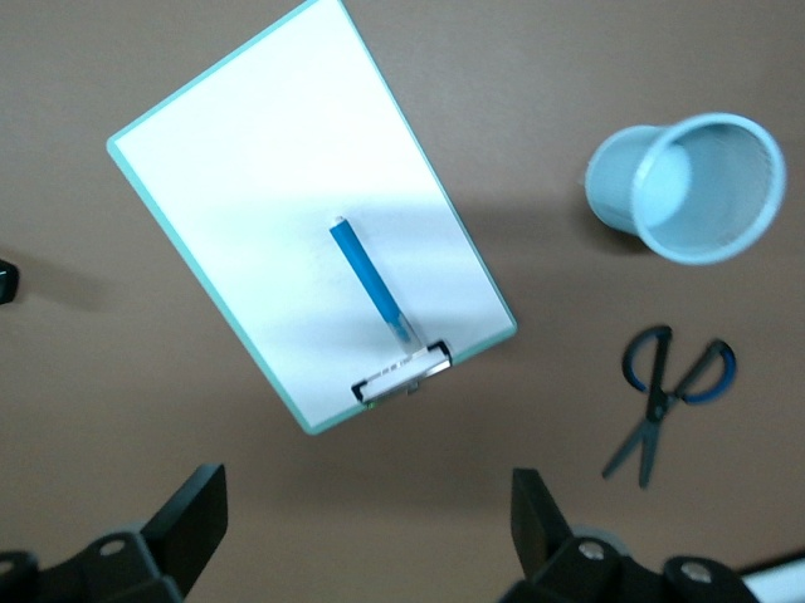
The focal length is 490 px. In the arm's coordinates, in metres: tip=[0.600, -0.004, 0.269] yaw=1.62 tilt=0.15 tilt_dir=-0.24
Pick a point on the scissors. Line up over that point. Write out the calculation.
Scissors: at (663, 401)
Going straight down, the gripper lands at: (403, 294)
Error right in the image ≈ 0.235 m
Error up in the image ≈ -0.102 m
Image right, in the arm's axes = (cos(yaw), sin(yaw)) = (cos(1.62), sin(1.62)) = (-0.049, 0.999)
Image up, in the arm's axes = (-sin(yaw), cos(yaw)) = (-0.999, -0.049)
Move = error right × image right + error up × image up = 0.235 × (-0.049, 0.999) + (-0.102) × (-0.999, -0.049) = (0.090, 0.240) m
New position = tip + move = (0.600, -0.004) + (0.090, 0.240) = (0.690, 0.236) m
Distance to move = √(0.090² + 0.240²) = 0.256 m
Already lined up (within 0.02 m)? 0.256 ≥ 0.02, so no
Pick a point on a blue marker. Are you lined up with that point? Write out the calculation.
Blue marker: at (342, 231)
Going straight down, the gripper lands at: (403, 294)
Error right in the image ≈ -0.047 m
Error up in the image ≈ 0.055 m
Image right, in the arm's axes = (cos(yaw), sin(yaw)) = (cos(1.62), sin(1.62)) = (-0.049, 0.999)
Image up, in the arm's axes = (-sin(yaw), cos(yaw)) = (-0.999, -0.049)
Move = error right × image right + error up × image up = -0.047 × (-0.049, 0.999) + 0.055 × (-0.999, -0.049) = (-0.053, -0.050) m
New position = tip + move = (0.600, -0.004) + (-0.053, -0.050) = (0.547, -0.054) m
Distance to move = √((-0.053)² + (-0.050)²) = 0.073 m
Lined up (within 0.02 m)? 0.073 ≥ 0.02, so no
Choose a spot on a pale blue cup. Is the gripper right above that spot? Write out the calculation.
Pale blue cup: at (694, 185)
Going straight down, the gripper lands at: (403, 294)
Error right in the image ≈ 0.227 m
Error up in the image ≈ 0.090 m
Image right, in the arm's axes = (cos(yaw), sin(yaw)) = (cos(1.62), sin(1.62)) = (-0.049, 0.999)
Image up, in the arm's axes = (-sin(yaw), cos(yaw)) = (-0.999, -0.049)
Move = error right × image right + error up × image up = 0.227 × (-0.049, 0.999) + 0.090 × (-0.999, -0.049) = (-0.101, 0.222) m
New position = tip + move = (0.600, -0.004) + (-0.101, 0.222) = (0.499, 0.218) m
Distance to move = √((-0.101)² + 0.222²) = 0.244 m
Lined up (within 0.02 m)? 0.244 ≥ 0.02, so no
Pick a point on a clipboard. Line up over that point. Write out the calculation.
Clipboard: at (289, 138)
Going straight down, the gripper lands at: (403, 294)
Error right in the image ≈ -0.089 m
Error up in the image ≈ 0.129 m
Image right, in the arm's axes = (cos(yaw), sin(yaw)) = (cos(1.62), sin(1.62)) = (-0.049, 0.999)
Image up, in the arm's axes = (-sin(yaw), cos(yaw)) = (-0.999, -0.049)
Move = error right × image right + error up × image up = -0.089 × (-0.049, 0.999) + 0.129 × (-0.999, -0.049) = (-0.125, -0.095) m
New position = tip + move = (0.600, -0.004) + (-0.125, -0.095) = (0.475, -0.099) m
Distance to move = √((-0.125)² + (-0.095)²) = 0.157 m
Already lined up (within 0.02 m)? 0.157 ≥ 0.02, so no
